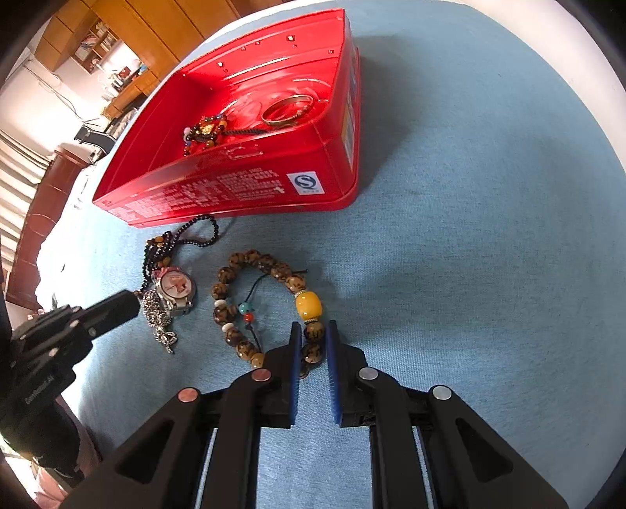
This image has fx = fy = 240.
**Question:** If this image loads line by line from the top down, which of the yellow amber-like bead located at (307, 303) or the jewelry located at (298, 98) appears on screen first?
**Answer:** the jewelry

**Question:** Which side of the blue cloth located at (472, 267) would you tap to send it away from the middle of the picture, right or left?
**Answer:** left

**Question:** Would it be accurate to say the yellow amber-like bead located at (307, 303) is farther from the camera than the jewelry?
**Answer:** no

